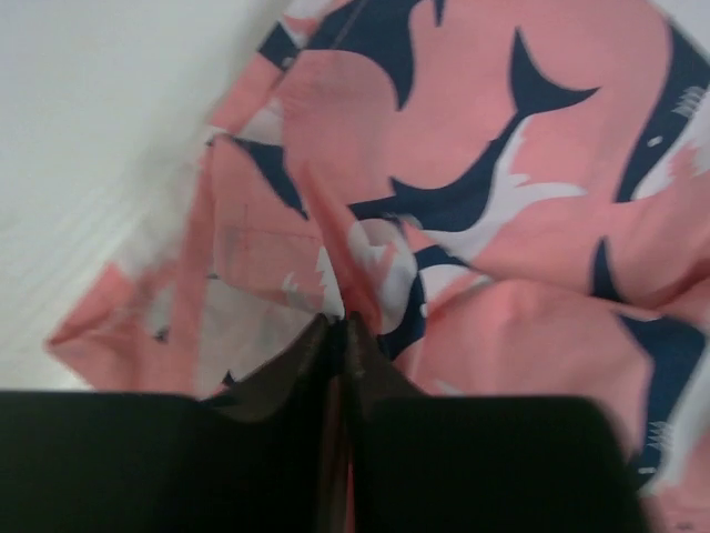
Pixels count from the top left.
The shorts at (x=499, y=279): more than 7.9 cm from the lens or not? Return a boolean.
true

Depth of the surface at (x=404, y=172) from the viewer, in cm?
approx. 17.3 cm

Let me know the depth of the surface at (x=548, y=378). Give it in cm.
approx. 16.4 cm

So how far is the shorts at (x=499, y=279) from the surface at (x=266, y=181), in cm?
approx. 10.3 cm

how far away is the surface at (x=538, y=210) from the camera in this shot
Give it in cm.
approx. 18.6 cm

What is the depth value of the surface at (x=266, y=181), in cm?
approx. 15.1 cm

